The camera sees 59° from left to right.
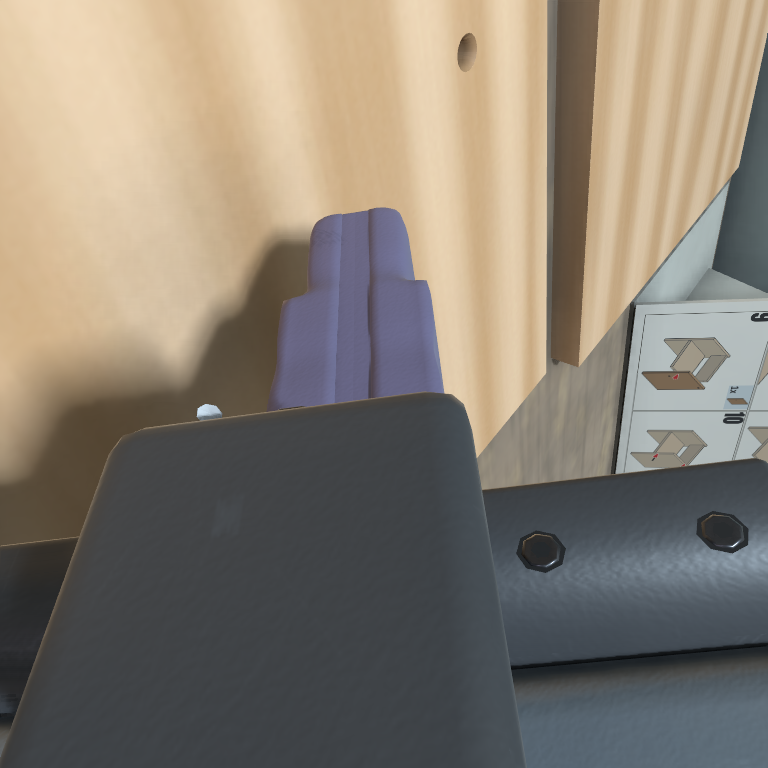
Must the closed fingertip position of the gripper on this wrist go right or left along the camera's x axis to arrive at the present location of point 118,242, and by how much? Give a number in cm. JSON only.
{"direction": "left", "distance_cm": 5.1}

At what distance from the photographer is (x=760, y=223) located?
2.022ft

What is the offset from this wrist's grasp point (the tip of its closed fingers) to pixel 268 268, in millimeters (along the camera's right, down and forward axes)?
(-26, -2, 20)

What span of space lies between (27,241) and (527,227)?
0.671 ft

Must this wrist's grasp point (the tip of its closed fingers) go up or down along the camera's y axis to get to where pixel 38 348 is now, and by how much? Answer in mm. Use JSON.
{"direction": "down", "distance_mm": 20}

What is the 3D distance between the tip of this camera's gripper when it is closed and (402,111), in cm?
6.5

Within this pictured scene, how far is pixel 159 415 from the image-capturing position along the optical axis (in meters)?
0.164

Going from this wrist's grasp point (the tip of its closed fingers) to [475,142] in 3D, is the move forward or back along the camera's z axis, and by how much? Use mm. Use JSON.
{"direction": "forward", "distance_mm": 74}

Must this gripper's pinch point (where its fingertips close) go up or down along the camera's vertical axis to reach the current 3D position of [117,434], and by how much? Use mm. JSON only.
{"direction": "down", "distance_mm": 39}

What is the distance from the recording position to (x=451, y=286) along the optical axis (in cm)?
25.0

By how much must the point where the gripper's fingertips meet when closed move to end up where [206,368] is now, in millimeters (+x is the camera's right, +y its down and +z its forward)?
(-41, 24, 15)

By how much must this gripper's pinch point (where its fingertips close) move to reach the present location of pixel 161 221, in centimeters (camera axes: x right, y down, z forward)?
(-4.4, -0.8, -1.0)

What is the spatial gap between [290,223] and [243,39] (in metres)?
0.045

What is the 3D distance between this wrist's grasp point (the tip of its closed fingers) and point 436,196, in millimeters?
79

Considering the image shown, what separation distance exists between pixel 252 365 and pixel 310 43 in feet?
0.266

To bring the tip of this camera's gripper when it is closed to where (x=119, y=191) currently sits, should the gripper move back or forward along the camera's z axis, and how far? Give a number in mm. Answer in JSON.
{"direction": "back", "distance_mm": 20}

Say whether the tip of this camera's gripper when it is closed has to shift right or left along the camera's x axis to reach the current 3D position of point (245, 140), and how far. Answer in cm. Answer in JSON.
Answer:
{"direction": "left", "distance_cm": 2.8}

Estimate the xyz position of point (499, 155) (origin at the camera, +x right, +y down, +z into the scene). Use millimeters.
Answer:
(42, -83, 245)

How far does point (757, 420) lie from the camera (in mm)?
545

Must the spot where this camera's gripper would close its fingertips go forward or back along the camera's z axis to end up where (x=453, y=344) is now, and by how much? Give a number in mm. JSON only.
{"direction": "forward", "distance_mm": 111}
